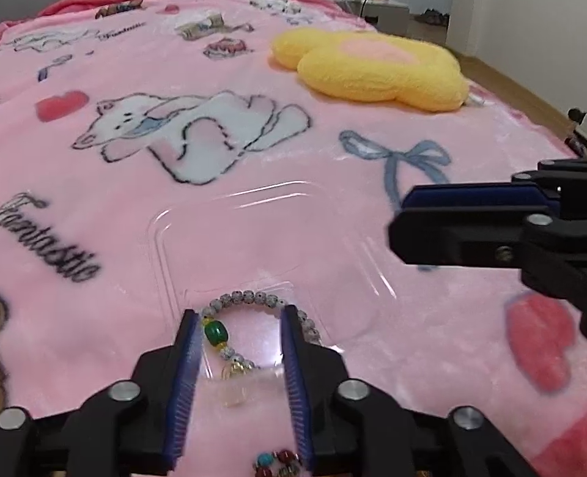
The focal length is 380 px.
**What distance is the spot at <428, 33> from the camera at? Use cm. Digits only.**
292.3

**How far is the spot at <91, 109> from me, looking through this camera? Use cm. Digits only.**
43.2

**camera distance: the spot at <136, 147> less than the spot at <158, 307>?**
No.

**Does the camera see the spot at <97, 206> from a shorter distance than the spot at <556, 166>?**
No.

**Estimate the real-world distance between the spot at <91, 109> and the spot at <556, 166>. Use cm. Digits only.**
50.8

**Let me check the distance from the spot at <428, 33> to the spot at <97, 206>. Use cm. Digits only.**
352.1

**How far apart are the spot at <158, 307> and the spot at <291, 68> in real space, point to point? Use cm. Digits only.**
45.3

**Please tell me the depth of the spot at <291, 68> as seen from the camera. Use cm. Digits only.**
54.4

